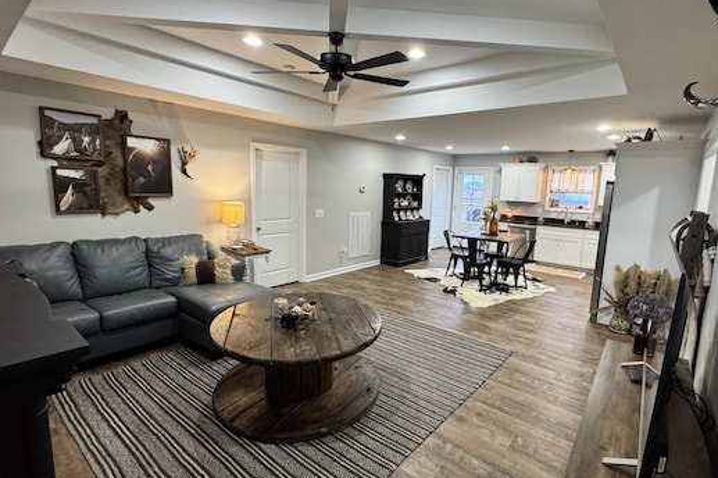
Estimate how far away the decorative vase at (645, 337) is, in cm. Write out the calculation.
Endpoints: (642, 317), (641, 356)
Actual size ≈ 26.4 cm
Size in pixels = sqrt((642 - 641)^2 + (356 - 317)^2) = 39 px
Focal length ≈ 360 px
Distance from the camera = focal length * actual size / size in pixels = 360 * 26.4 / 39 = 243.7 cm
